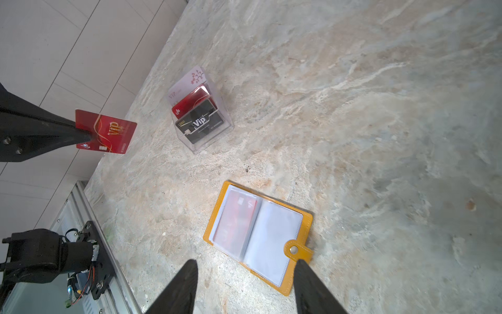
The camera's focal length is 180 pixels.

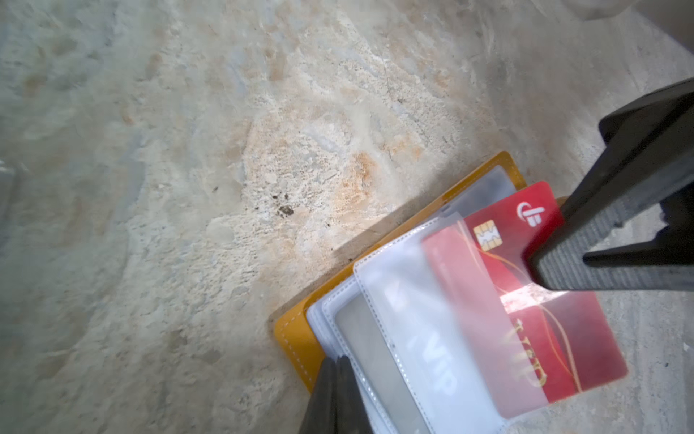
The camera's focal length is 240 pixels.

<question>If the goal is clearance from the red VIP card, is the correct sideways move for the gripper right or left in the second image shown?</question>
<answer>left</answer>
